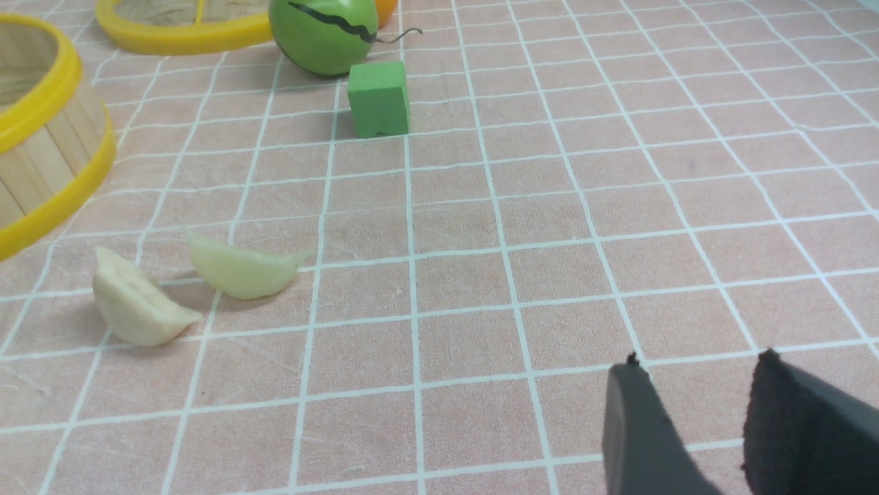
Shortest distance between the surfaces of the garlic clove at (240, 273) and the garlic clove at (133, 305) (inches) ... 0.5 inches
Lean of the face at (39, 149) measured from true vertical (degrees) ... 1°
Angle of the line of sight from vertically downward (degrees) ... 47°
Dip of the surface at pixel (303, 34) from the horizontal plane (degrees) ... 87°
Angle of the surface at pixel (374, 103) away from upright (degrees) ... 0°
